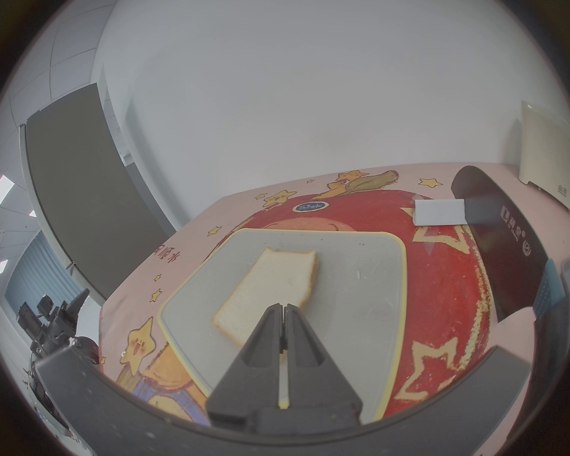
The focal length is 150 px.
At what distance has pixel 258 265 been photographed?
0.148 meters

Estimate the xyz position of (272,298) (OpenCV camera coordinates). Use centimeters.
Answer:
(-1.0, 5.6, 11.5)

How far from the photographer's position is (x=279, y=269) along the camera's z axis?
5.38 inches

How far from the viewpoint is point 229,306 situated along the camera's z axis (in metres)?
0.119

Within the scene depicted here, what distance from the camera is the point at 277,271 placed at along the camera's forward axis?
135 mm

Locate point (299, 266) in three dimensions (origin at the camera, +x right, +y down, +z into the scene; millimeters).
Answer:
(13, 34, 132)

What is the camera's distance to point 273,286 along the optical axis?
123mm

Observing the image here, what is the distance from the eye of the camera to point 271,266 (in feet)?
0.467

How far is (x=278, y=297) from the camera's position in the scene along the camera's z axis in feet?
0.372

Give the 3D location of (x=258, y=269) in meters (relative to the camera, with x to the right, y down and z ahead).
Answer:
(-0.025, 0.041, 0.144)

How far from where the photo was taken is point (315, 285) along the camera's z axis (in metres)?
0.127

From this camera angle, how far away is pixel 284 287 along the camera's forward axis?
0.119 metres

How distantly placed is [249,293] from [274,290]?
2.3 cm
